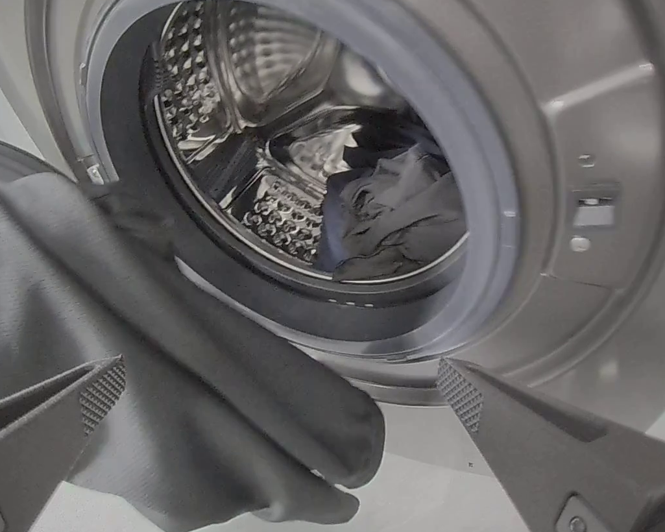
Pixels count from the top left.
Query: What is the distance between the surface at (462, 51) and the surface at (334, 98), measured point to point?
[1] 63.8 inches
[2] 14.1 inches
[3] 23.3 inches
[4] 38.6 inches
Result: 2
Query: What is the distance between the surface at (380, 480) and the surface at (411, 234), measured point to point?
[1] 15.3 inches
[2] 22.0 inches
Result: 1
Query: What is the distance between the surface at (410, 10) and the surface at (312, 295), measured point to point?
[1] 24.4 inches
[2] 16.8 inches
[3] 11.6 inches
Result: 3
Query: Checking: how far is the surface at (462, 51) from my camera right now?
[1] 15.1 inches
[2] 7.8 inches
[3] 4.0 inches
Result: 3
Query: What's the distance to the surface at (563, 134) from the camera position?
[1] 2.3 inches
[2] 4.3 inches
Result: 2
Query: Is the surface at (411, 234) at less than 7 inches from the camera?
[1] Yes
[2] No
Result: 2
